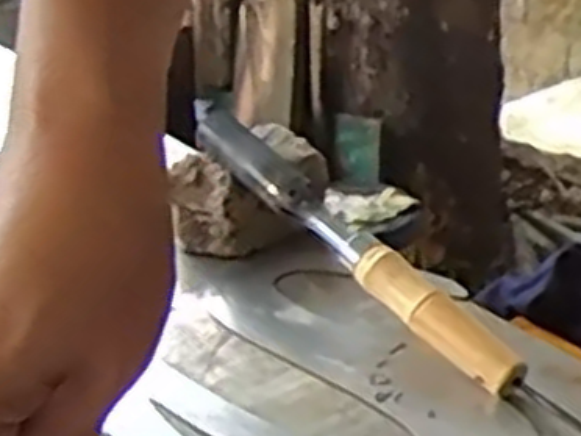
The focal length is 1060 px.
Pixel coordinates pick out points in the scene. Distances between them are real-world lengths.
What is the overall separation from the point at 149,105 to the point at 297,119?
1.465m

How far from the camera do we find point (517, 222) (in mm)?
2026

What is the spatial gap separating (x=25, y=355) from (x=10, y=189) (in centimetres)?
4.8

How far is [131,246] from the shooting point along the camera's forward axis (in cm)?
30.5

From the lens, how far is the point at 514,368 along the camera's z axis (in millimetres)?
617

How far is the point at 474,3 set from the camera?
5.956 feet

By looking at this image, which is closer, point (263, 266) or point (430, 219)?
point (263, 266)

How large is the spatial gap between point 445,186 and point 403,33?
273 mm

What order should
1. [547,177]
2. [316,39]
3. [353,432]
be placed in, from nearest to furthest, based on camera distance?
1. [353,432]
2. [316,39]
3. [547,177]

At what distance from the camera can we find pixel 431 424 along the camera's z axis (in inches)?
24.00

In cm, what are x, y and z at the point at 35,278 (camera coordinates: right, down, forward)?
(-7.1, 1.7, 28.9)

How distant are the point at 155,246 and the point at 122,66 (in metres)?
0.053

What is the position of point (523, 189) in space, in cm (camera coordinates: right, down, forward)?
(47.6, -5.7, 223.7)

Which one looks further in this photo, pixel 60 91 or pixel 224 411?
pixel 224 411

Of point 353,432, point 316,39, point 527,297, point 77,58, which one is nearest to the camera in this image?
point 77,58

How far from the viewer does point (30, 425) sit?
305mm

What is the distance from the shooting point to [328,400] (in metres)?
0.638

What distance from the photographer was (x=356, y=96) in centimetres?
178.5

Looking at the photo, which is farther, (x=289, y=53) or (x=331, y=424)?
(x=289, y=53)

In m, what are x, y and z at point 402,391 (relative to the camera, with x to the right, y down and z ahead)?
(0.066, 0.103, 0.636)

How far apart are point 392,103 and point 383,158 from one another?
0.091m

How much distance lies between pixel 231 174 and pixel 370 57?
1.002 meters

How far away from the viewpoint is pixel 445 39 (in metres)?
1.811
